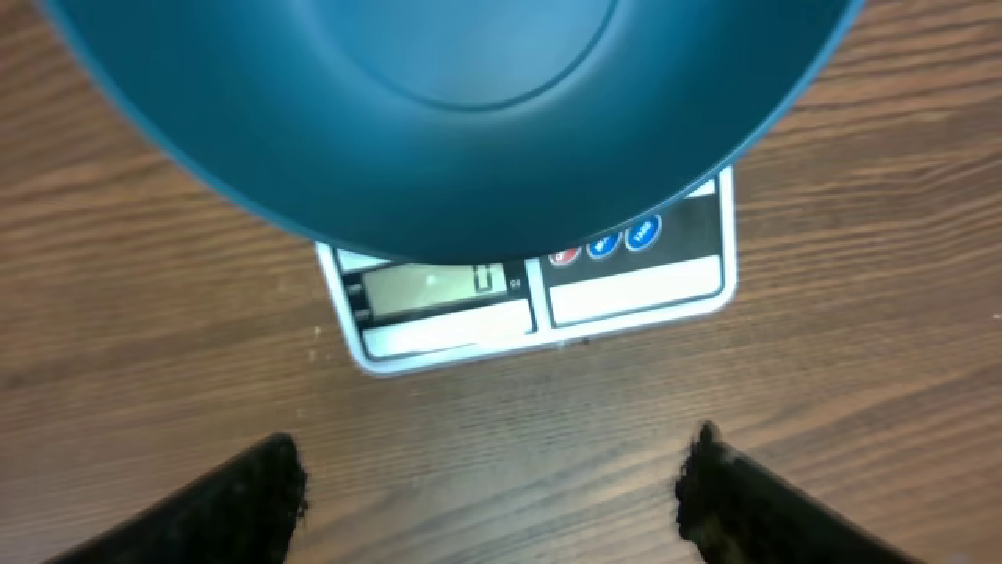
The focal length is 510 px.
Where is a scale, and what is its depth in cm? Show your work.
Position in the image: (429, 315)
Edge pixels: (337, 313), (735, 240)
Size in the image = sqrt((735 - 337)^2 + (313 - 240)^2) = 405 px
Actual size ≈ 15.2 cm
Depth = focal length * actual size / size in the image = 510 * 15.2 / 405 = 19.1 cm
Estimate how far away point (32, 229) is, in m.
0.205
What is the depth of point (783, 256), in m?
0.208
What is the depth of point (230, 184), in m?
0.103
